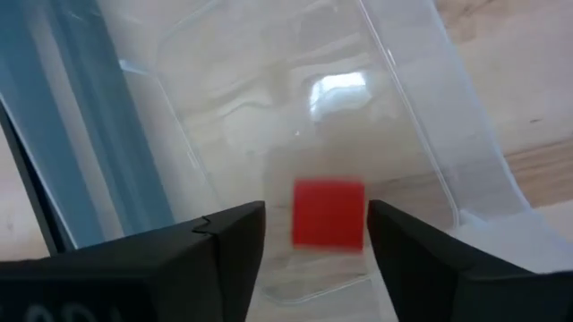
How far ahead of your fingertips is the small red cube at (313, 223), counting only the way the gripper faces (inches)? 0.6 inches
